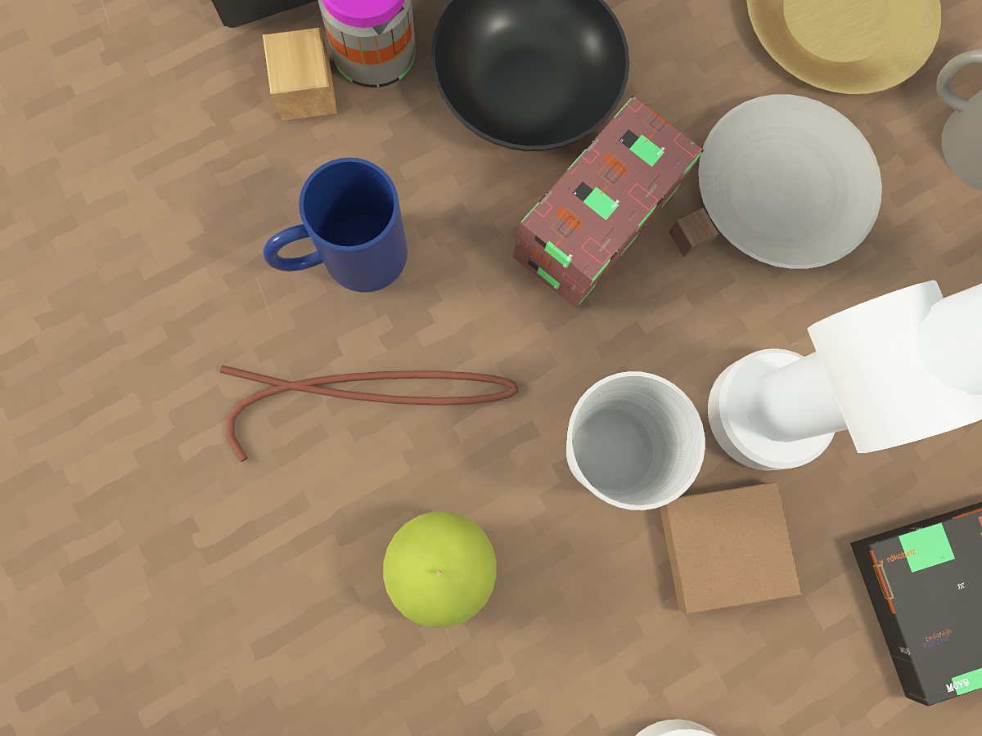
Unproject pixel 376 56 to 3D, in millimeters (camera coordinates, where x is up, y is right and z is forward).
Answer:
(240, -88, 605)

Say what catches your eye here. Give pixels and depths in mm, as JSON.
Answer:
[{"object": "plate", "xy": [790, 181], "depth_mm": 650}]

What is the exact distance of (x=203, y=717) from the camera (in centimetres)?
55.8

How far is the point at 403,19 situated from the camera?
58.5 cm

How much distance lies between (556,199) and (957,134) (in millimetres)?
355

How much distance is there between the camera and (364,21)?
1.856 feet

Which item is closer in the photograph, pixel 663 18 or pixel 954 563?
pixel 954 563

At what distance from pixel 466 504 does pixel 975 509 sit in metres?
0.38

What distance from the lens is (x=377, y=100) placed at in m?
0.65

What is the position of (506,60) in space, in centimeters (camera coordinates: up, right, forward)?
(25.9, 1.3, 65.9)

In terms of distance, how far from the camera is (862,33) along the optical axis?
679 millimetres

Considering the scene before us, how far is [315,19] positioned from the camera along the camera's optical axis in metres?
0.66

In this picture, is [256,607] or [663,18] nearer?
[256,607]

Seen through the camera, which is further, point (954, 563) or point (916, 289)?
point (954, 563)

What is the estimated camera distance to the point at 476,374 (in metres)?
0.61

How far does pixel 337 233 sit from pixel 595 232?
0.682 ft

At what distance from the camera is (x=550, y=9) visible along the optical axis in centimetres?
65.4

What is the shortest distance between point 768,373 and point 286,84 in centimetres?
42.3
